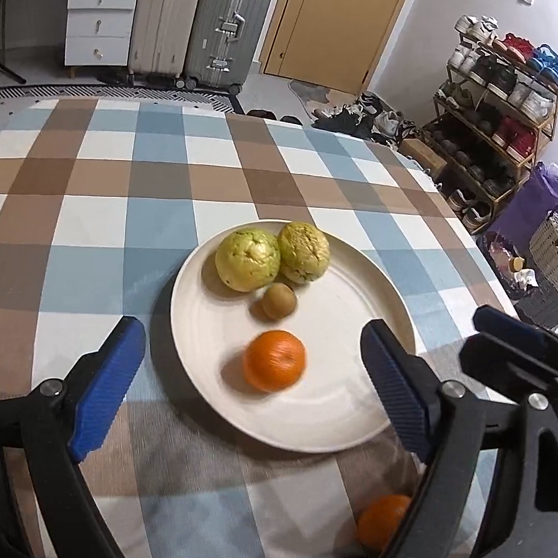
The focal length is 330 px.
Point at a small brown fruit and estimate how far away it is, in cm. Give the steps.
Pixel: (279, 301)
Edges: (266, 314), (291, 289)
Size in pixels = sqrt((291 - 266)**2 + (314 - 289)**2) = 35 px
True size ~ 2.6 cm
Distance = focal length * true size / size in pixels = 330 * 2.6 / 35 = 24.5 cm
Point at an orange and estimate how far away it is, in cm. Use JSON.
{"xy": [275, 359], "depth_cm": 19.0}
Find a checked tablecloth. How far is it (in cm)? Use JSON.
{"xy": [92, 197], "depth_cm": 29.0}
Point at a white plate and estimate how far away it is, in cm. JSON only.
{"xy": [372, 282], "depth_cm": 28.7}
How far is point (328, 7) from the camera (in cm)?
185.7
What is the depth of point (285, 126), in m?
0.509
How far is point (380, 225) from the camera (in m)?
0.390
